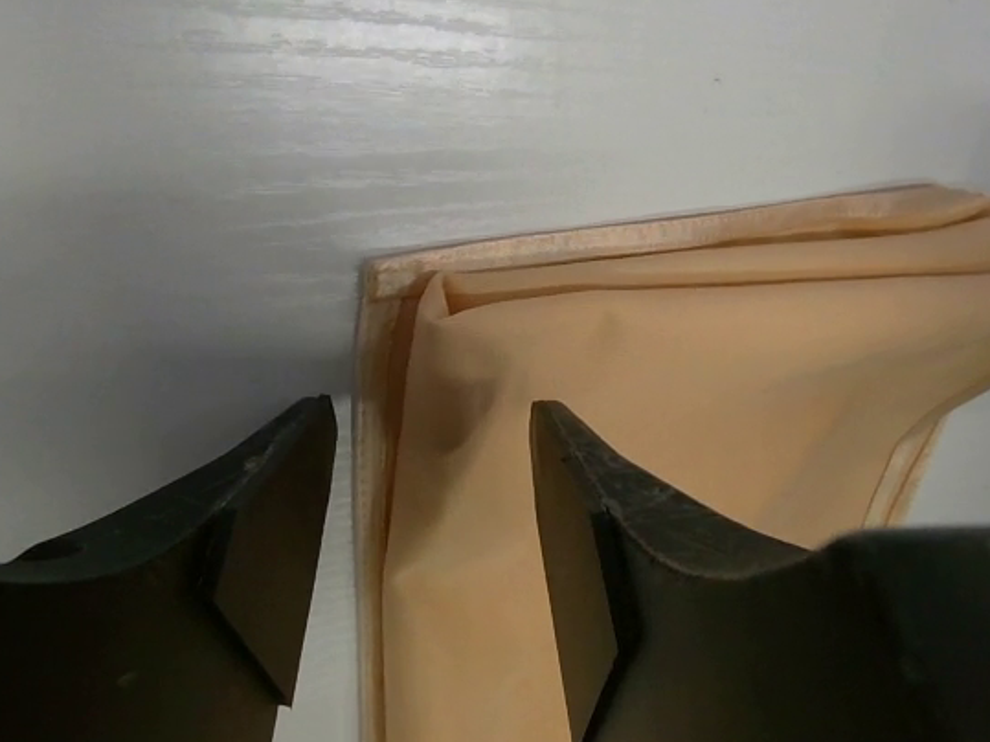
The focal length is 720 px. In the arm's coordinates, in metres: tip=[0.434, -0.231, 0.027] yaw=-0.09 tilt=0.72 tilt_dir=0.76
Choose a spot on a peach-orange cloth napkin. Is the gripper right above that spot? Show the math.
Peach-orange cloth napkin: pixel (770, 355)
Going straight down, the gripper lands at: (413, 397)
Offset right in the picture ≈ 0.117 m
Offset up in the picture ≈ -0.015 m (measured parallel to the ground, though from here the point appears above the landing spot)
Picture right, in the arm's axes = (cos(yaw), sin(yaw)) = (cos(-0.09), sin(-0.09)) = (0.996, -0.090)
Picture up, in the arm's axes = (-sin(yaw), cos(yaw)) = (0.090, 0.996)
Move = offset right × picture right + offset up × picture up = 0.117 × (0.996, -0.090) + (-0.015) × (0.090, 0.996) = (0.115, -0.025) m
New position = tip + move = (0.434, -0.231) + (0.115, -0.025) = (0.549, -0.256) m
Length of the move = √(0.115² + (-0.025)²) = 0.118 m
Lined up (within 0.02 m)? 0.118 ≥ 0.02, so no
